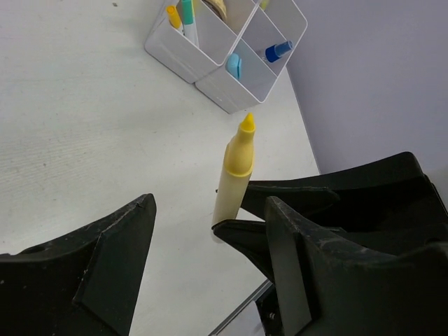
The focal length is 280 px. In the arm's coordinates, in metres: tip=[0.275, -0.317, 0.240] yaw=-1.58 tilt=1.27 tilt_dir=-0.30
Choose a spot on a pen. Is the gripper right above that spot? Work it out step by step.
Pen: at (171, 10)
Going straight down, the gripper lands at: (208, 201)
Error right in the picture ~ 0.037 m (as if seen from straight overhead; perspective puts the point's pixel left of the landing spot)
Error up in the picture ~ 0.240 m
Picture right, in the arm's axes = (cos(yaw), sin(yaw)) = (cos(-1.58), sin(-1.58)) = (-0.009, -1.000)
Picture up, in the arm's axes = (-sin(yaw), cos(yaw)) = (1.000, -0.009)
Move = error right * picture right + error up * picture up = 0.037 * (-0.009, -1.000) + 0.240 * (1.000, -0.009) = (0.240, -0.039) m
Target = tip + move = (0.275, -0.317) + (0.240, -0.039) = (0.515, -0.356) m
Distance to move = sqrt(0.240**2 + (-0.039)**2) = 0.243 m
Lined up (within 0.02 m)? 0.243 >= 0.02, so no
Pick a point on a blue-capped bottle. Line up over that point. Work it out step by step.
Blue-capped bottle: at (274, 52)
Going straight down, the gripper lands at: (208, 201)
Error right in the picture ~ 0.207 m
Error up in the picture ~ 0.263 m
Picture right, in the arm's axes = (cos(yaw), sin(yaw)) = (cos(-1.58), sin(-1.58)) = (-0.009, -1.000)
Picture up, in the arm's axes = (-sin(yaw), cos(yaw)) = (1.000, -0.009)
Move = error right * picture right + error up * picture up = 0.207 * (-0.009, -1.000) + 0.263 * (1.000, -0.009) = (0.261, -0.209) m
Target = tip + move = (0.275, -0.317) + (0.261, -0.209) = (0.536, -0.526) m
Distance to move = sqrt(0.261**2 + (-0.209)**2) = 0.334 m
Lined up to begin with (within 0.02 m)? 0.334 >= 0.02, so no
